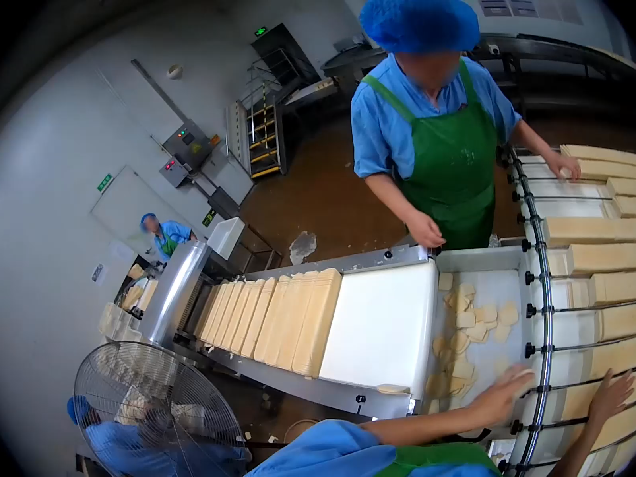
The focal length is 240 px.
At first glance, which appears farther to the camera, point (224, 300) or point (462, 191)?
point (224, 300)

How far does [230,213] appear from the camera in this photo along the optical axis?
402.1cm

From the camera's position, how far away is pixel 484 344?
671 millimetres

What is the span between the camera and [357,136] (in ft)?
2.156

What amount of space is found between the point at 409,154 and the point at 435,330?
643 millimetres

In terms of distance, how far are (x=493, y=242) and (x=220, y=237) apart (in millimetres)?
2339

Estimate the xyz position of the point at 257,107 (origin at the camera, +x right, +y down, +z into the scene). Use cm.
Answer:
(-104.1, -225.5, 367.7)

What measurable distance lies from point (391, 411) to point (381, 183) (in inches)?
26.23

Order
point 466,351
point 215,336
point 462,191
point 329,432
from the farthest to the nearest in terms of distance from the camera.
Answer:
point 215,336, point 466,351, point 462,191, point 329,432

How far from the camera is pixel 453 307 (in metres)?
0.791

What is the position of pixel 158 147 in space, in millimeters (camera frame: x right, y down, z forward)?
(-2533, -1463, 3076)

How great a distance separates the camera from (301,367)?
712mm

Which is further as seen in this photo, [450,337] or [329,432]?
[450,337]

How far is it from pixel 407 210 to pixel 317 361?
21.70 inches

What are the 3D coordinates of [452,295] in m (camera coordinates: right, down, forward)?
(0.523, 0.216, 0.828)

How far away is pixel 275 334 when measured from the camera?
0.874 meters

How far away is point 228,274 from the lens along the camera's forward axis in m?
1.466

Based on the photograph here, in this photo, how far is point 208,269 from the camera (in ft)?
5.092

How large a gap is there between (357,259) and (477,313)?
20.41 inches

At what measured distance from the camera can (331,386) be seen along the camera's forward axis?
633 millimetres

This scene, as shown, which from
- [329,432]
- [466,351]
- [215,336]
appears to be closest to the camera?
[329,432]

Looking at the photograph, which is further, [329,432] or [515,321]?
[515,321]

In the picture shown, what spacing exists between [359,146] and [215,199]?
3721mm
